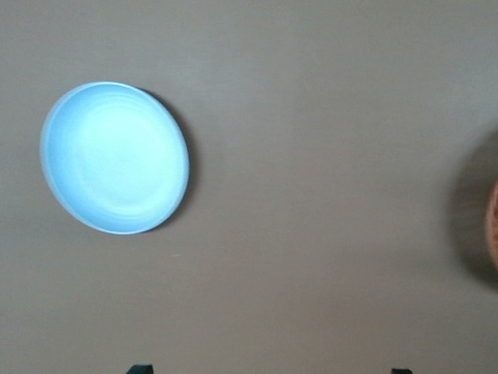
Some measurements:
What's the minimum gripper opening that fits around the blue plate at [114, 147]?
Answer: 20.2 cm.
